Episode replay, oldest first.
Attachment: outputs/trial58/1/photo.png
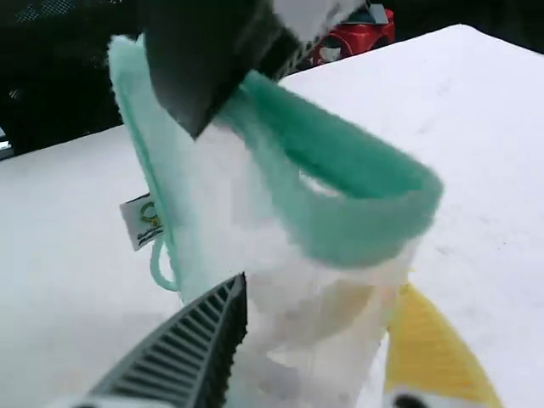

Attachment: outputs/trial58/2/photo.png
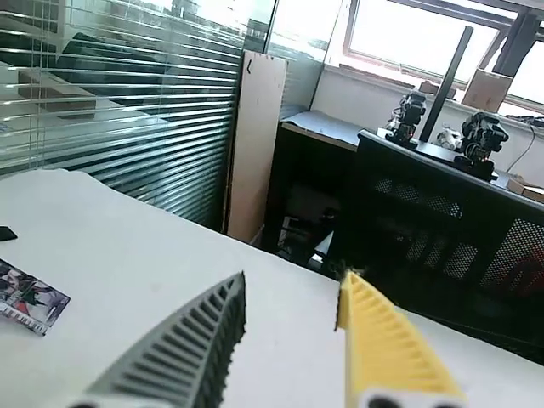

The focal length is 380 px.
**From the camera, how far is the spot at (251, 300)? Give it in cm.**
43.4 cm

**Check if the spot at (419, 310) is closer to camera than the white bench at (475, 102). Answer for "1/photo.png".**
yes

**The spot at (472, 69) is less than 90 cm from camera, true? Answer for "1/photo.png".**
yes

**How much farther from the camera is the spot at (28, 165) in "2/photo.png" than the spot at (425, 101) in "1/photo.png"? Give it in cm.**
9.0 cm

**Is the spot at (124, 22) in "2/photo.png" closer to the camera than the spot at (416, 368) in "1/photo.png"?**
no

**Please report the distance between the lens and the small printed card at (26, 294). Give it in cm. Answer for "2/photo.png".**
34.0 cm

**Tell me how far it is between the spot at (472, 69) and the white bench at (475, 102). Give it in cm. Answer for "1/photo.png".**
9.0 cm

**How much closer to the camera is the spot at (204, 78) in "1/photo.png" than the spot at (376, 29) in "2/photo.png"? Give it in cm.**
199.6 cm

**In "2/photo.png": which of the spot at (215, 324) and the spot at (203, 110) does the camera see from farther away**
the spot at (203, 110)

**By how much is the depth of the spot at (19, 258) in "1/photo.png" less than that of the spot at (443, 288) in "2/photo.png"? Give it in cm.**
30.4 cm

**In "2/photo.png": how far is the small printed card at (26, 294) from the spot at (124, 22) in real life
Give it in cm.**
49.7 cm

